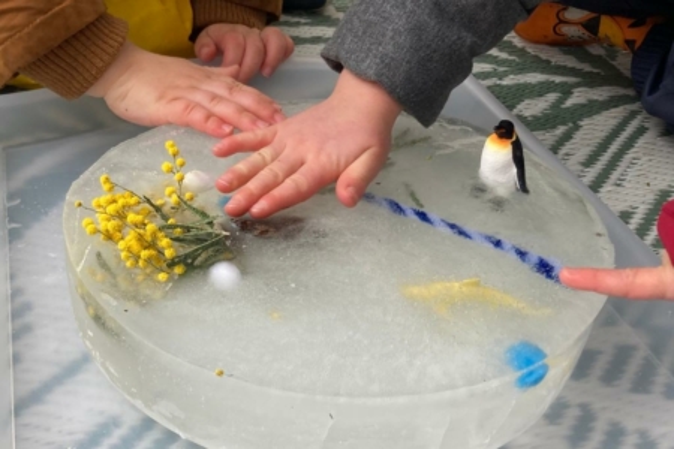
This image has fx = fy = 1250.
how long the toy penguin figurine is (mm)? 46 mm
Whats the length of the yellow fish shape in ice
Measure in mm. 80 mm
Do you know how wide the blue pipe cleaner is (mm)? 5 mm
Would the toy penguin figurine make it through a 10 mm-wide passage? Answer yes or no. No
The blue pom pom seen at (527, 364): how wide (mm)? 24 mm
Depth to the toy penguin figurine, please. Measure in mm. 765 mm
